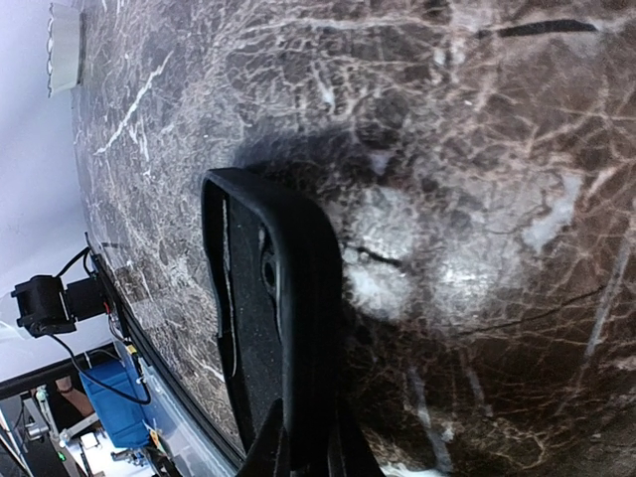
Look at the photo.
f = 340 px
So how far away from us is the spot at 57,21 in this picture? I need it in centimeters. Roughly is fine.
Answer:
29 cm
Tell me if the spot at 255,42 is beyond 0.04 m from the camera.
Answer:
Yes
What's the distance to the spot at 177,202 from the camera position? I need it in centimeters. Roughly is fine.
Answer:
16 cm
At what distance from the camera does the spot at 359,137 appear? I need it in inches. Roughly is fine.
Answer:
3 in
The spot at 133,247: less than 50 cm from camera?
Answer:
Yes
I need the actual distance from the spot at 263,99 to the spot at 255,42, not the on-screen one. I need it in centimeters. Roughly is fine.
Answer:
2 cm
